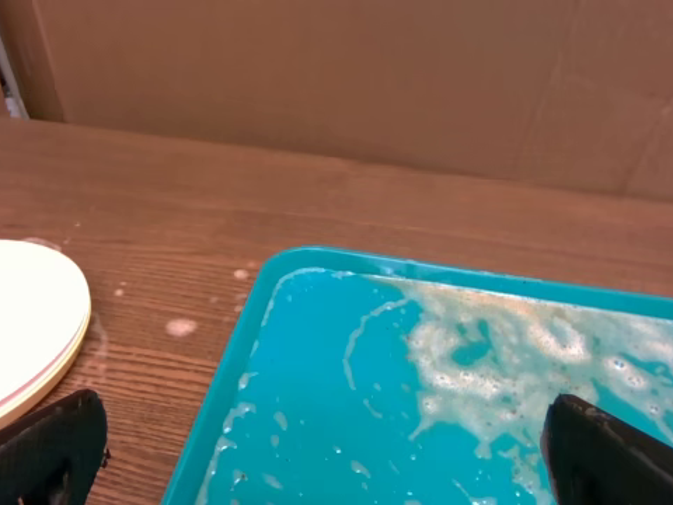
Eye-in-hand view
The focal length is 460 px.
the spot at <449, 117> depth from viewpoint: 57.5 cm
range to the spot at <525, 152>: 58.8 cm
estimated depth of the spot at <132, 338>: 32.0 cm
